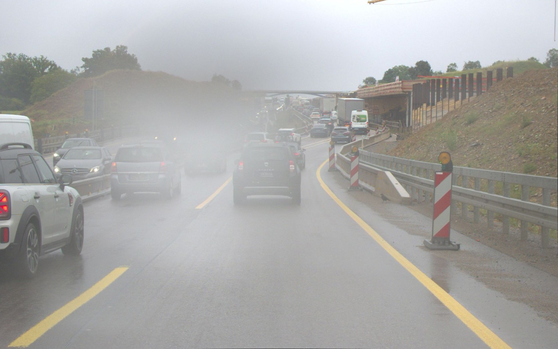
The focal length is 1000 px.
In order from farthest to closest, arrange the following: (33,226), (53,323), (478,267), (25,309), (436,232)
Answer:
(436,232) > (478,267) > (33,226) > (25,309) > (53,323)

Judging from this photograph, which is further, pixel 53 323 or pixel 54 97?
pixel 54 97

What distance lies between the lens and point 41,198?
11993mm

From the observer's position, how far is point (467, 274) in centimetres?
1527

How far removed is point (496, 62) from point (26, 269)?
7.92 metres

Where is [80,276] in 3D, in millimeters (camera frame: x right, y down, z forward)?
(-2129, 1135, 10803)

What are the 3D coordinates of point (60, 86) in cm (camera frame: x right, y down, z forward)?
(-234, -90, 1076)

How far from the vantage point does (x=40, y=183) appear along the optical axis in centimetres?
1079

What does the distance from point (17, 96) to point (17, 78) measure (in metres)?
0.20

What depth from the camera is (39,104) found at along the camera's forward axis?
1082cm

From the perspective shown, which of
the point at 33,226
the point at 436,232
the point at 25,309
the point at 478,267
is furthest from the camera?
the point at 436,232

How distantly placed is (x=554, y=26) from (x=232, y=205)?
40.6 feet

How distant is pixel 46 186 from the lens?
35.4ft

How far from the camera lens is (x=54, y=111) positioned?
1078cm

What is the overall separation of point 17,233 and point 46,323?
209 cm

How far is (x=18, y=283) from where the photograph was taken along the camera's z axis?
10.7m

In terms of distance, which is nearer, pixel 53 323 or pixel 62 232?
pixel 53 323

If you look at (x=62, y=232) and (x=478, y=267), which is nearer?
(x=62, y=232)

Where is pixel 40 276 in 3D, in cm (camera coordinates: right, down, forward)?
(-255, 112, 1072)

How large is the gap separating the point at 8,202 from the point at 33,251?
0.58m

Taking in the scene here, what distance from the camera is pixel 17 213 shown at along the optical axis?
35.1 feet

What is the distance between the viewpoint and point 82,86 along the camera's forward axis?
1080 cm

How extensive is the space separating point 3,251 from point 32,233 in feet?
1.18
